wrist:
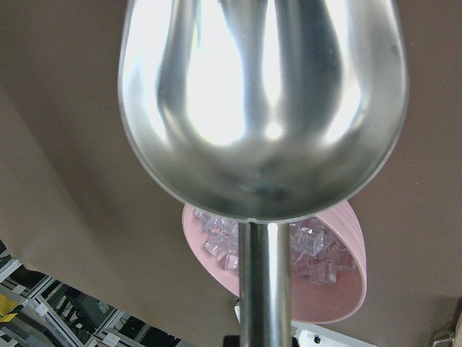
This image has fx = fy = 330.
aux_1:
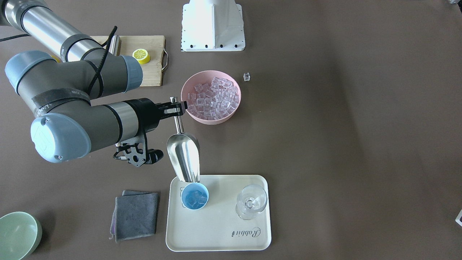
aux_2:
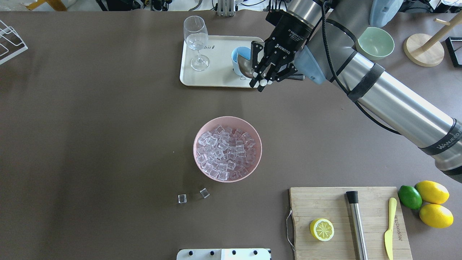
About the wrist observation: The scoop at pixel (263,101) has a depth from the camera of 136 millimetres.
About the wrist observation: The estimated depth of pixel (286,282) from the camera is 97 millimetres.
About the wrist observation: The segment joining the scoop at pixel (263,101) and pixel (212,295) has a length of 598 millimetres.
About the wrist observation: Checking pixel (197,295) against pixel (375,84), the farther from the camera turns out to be pixel (197,295).
